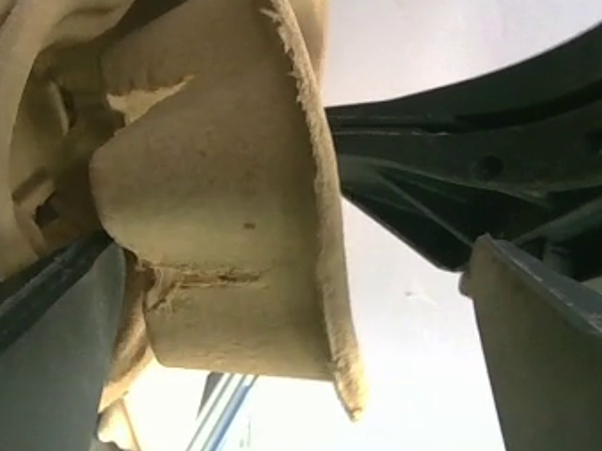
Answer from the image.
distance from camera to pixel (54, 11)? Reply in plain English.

Looking through the camera, pixel (54, 11) is about 12.4 cm away.

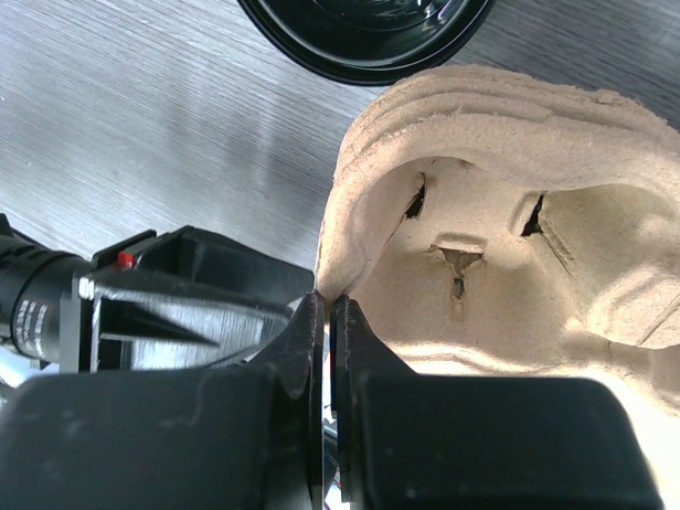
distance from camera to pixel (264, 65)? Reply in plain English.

Looking through the camera, pixel (264, 65) is about 22.1 cm away.

